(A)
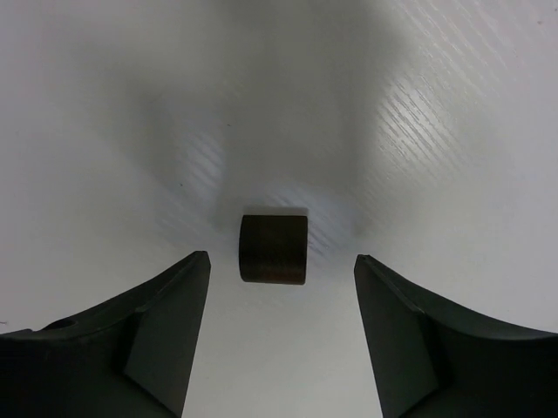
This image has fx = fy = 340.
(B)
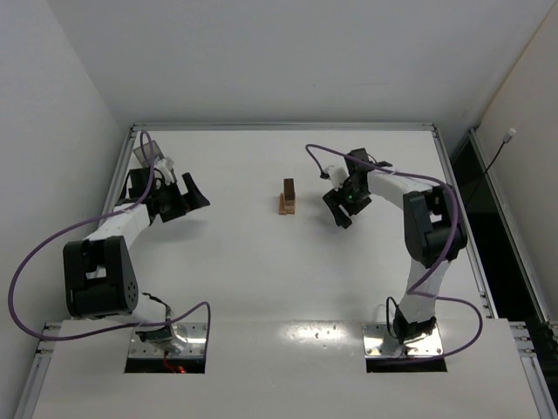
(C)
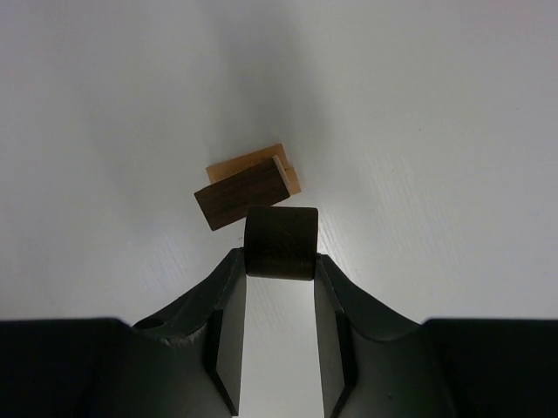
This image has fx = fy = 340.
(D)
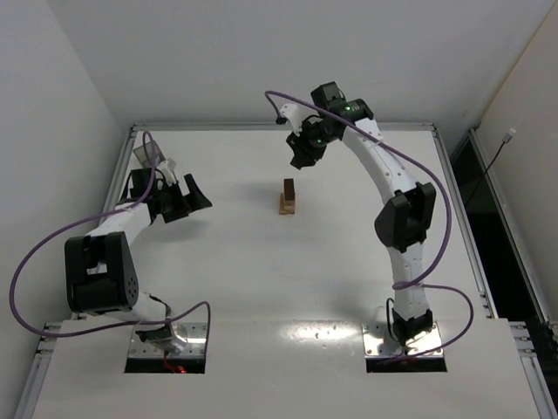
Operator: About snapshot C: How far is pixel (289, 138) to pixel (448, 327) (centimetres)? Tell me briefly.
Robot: Around 30.2 centimetres, point to point.
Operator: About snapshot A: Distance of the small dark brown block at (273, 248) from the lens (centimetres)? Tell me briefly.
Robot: Somewhere near 15.1 centimetres.
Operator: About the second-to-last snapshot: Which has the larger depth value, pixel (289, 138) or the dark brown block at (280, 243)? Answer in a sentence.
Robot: I'd go with pixel (289, 138).
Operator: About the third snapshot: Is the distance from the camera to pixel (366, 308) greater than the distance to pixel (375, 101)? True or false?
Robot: False.
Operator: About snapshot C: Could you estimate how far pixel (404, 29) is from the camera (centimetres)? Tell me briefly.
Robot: Depth: 30.9 centimetres.
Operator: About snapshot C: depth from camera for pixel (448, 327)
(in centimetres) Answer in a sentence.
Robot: The camera is 3.7 centimetres from pixel (448, 327).
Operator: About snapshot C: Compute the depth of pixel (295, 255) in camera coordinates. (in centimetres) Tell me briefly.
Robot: Somewhere near 14.7 centimetres.
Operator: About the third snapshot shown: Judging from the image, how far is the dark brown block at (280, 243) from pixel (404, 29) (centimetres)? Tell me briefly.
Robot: Best guess: 26.6 centimetres.
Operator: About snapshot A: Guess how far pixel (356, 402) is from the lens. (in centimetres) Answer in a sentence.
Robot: The camera is 22.8 centimetres from pixel (356, 402).
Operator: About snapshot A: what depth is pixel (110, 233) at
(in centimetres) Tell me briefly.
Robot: About 16.7 centimetres from the camera.
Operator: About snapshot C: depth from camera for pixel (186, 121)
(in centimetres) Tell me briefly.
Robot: Approximately 32.5 centimetres.
